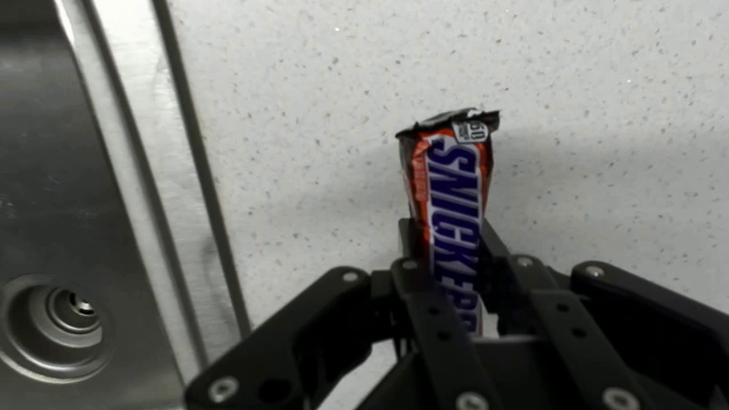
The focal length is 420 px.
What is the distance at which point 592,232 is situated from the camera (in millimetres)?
241

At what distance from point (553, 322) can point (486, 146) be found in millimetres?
64

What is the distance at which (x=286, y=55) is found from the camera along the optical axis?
20.4 centimetres

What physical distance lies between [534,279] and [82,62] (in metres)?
0.221

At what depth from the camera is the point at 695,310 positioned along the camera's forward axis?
10.2 centimetres

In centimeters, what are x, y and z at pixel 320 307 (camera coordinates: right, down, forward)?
(-1.2, 2.8, 10.7)

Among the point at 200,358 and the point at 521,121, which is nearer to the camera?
the point at 521,121

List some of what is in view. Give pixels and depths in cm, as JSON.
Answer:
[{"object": "chocolate bar", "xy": [449, 199], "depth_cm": 14.2}]

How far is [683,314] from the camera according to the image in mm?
101

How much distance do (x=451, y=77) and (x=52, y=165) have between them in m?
0.329

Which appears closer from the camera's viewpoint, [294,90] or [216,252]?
[294,90]

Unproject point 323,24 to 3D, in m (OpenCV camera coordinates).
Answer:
(-0.021, -0.085, 0.200)

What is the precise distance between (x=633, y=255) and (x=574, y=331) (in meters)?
0.193

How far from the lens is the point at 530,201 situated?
234mm

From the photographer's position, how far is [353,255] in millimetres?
237

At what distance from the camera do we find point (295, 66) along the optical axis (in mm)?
205

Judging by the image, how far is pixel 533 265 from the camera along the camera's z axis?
0.124 metres

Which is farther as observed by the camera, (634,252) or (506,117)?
(634,252)
